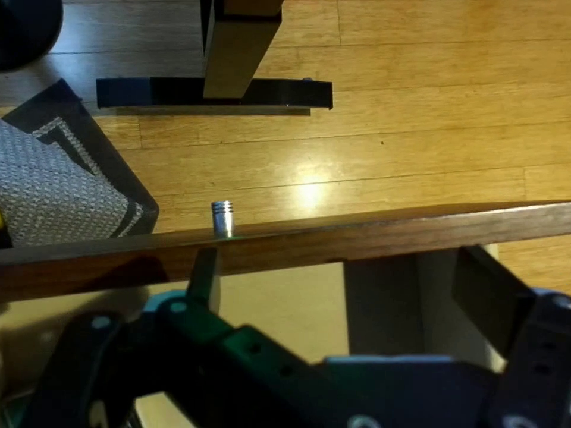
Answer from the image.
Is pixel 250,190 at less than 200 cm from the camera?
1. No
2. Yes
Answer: 2
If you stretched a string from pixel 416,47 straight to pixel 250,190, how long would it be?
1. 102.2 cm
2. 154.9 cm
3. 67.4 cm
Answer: 3
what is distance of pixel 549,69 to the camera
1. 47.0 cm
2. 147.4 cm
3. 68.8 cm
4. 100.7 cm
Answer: 2
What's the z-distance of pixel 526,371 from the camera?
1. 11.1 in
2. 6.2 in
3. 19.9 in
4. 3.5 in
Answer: 4
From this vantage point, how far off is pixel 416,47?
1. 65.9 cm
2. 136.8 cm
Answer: 2
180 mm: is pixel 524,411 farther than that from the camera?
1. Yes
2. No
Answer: 2
